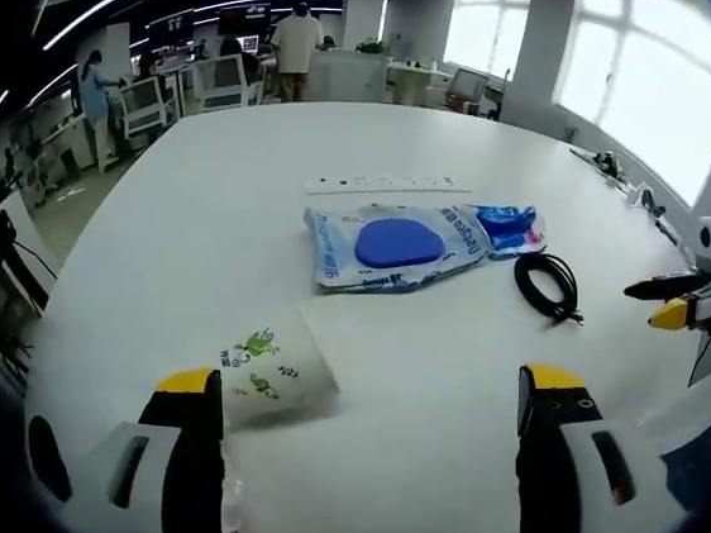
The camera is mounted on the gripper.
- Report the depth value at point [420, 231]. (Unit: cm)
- The camera is 32.8 centimetres from point [420, 231].
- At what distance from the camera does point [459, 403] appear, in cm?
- Close to 19.7 centimetres.
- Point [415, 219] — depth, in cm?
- Somewhere near 34.4 centimetres.
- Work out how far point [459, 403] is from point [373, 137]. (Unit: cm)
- I get 56.5 centimetres.
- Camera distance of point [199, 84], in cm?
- 164.7 centimetres or so.
